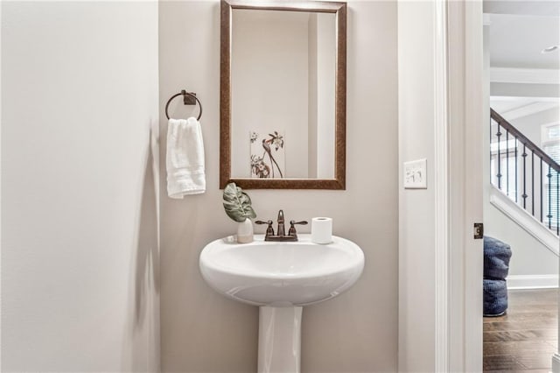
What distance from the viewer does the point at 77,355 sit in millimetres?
769

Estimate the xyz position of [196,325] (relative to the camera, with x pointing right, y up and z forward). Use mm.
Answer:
(-380, -631, 1530)

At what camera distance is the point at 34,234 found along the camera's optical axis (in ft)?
2.06

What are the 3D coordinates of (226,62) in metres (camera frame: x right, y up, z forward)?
(-0.24, 0.56, 1.53)

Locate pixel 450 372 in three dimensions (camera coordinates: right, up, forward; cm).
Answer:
(61, -66, 120)

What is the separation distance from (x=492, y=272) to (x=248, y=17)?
2.33 metres

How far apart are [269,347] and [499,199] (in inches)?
117

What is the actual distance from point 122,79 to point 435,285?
4.27ft

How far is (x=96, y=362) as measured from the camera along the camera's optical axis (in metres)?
0.86

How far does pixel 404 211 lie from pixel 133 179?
114cm

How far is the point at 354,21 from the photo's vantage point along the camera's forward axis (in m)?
1.59

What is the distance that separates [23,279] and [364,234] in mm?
1310

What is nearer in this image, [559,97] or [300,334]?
[300,334]

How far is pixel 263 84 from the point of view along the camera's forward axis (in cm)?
156

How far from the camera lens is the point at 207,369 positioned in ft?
5.02

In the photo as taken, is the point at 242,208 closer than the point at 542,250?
Yes

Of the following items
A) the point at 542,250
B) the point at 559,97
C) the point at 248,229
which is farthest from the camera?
the point at 559,97

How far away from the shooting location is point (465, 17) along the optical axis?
1206mm

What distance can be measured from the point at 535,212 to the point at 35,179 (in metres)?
6.39

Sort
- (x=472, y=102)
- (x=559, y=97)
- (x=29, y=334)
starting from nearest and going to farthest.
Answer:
(x=29, y=334), (x=472, y=102), (x=559, y=97)

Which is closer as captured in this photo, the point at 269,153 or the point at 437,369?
the point at 437,369

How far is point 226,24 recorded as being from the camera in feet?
5.01

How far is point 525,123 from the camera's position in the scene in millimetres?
5809
